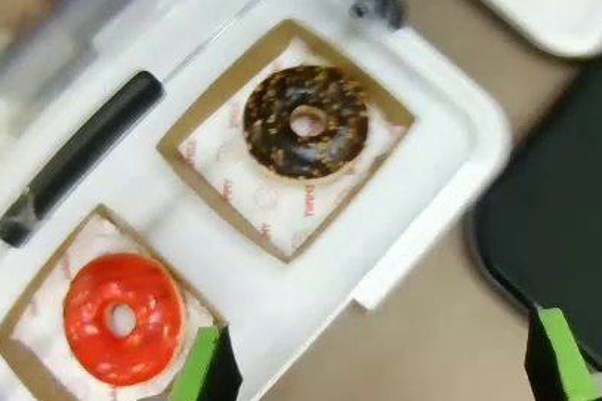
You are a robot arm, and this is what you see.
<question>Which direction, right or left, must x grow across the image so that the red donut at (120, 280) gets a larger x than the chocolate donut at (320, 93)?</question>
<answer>left</answer>
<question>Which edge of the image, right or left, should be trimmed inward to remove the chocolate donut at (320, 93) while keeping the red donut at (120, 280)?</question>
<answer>right</answer>
